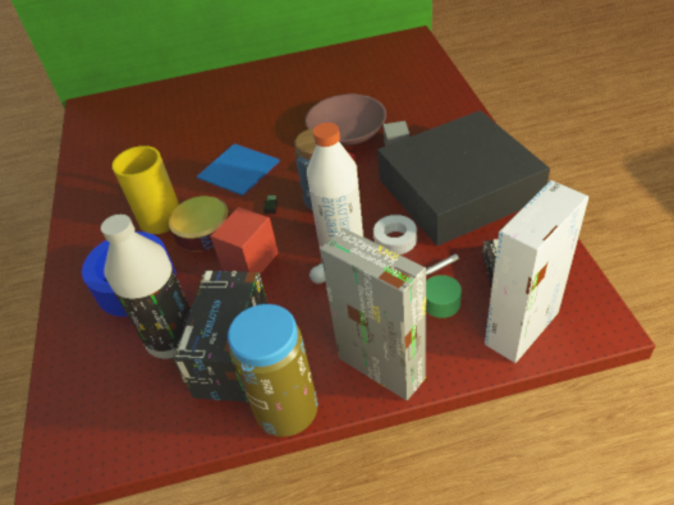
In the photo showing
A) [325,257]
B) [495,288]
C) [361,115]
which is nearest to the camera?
[325,257]

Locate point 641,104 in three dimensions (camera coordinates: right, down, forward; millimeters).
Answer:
(1042, -508, 2137)

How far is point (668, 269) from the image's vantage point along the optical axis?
163.2cm

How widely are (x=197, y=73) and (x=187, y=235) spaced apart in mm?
493

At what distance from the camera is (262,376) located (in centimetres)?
57.8

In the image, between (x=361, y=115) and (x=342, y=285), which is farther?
(x=361, y=115)

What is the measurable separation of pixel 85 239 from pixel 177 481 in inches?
16.42

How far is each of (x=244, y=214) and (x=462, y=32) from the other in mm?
2067

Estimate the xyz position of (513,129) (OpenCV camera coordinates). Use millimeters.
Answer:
(596, -414, 2110)

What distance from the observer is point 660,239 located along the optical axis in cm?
170.6

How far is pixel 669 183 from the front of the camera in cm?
185.5

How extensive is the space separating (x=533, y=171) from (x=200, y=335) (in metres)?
0.487

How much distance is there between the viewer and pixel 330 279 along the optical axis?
0.622 m

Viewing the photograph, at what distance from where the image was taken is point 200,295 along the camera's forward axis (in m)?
0.714

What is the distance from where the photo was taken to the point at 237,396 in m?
0.699

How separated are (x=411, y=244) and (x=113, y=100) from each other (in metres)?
0.685

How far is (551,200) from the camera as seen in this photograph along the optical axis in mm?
613

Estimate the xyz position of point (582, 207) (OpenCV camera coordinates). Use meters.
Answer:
(0.243, -0.044, 0.615)

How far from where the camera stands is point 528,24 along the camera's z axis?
2.582 m

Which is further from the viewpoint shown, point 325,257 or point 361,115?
point 361,115

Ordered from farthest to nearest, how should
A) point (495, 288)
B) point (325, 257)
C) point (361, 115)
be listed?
1. point (361, 115)
2. point (495, 288)
3. point (325, 257)

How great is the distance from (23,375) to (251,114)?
3.272 feet
